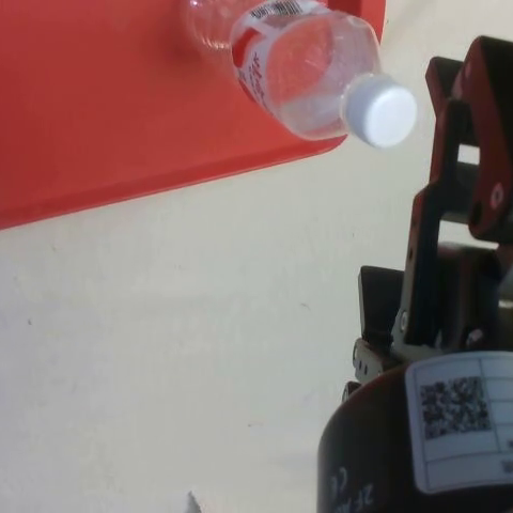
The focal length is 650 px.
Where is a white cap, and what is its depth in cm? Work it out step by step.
Location: (379, 106)
Endpoints: (350, 90), (410, 132)
Span in pixels = sqrt((410 - 350)^2 + (132 - 90)^2) = 73 px
True span: about 3.7 cm
Distance from the camera = focal length * true span / span in pixels = 650 * 3.7 / 73 = 32.9 cm
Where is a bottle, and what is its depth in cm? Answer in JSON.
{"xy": [304, 58], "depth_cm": 34.1}
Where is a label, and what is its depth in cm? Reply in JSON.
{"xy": [253, 36], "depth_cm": 35.9}
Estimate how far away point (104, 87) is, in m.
0.462
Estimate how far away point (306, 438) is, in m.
0.791
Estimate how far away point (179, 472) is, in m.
0.710
